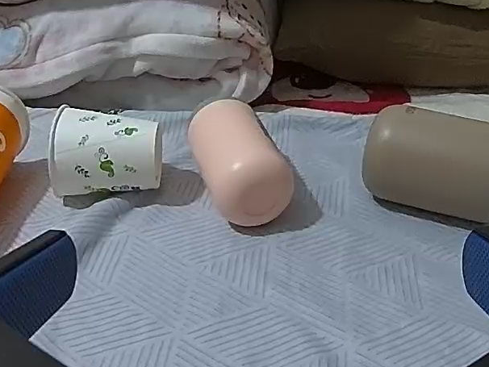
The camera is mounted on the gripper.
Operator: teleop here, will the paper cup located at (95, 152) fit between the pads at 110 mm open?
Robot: Yes
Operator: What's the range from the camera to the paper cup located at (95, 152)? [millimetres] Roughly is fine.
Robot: 439 mm
